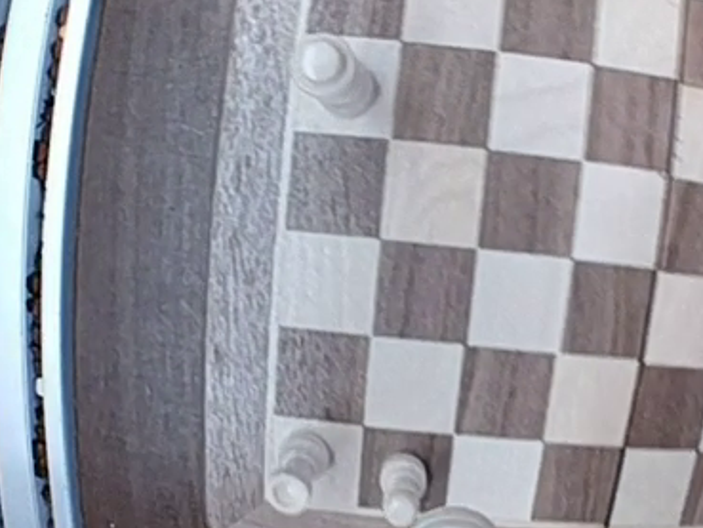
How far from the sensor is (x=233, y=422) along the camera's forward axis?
8.36 inches

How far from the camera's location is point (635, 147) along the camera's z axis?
0.185m

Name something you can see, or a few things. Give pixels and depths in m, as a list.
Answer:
- board (250, 183): 0.201 m

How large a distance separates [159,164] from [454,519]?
0.172m

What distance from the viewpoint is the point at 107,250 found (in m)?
0.235

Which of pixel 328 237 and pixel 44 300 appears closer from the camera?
pixel 328 237

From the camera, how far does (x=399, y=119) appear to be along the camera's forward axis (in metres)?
0.193

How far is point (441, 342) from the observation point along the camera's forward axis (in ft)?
0.656

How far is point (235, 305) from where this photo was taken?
0.207 m

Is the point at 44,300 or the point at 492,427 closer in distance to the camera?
the point at 492,427

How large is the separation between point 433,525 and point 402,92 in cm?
13.1

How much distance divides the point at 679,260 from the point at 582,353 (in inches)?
1.73

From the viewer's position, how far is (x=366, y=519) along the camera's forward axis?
0.694 feet

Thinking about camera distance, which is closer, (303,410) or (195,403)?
(303,410)

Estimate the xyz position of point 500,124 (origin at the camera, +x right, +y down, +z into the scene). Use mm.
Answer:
(44, -42, 189)

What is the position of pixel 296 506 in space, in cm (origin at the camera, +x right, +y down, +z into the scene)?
(-1.7, 7.0, 18.1)

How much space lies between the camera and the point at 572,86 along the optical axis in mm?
185

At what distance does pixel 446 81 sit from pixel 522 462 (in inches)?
4.92
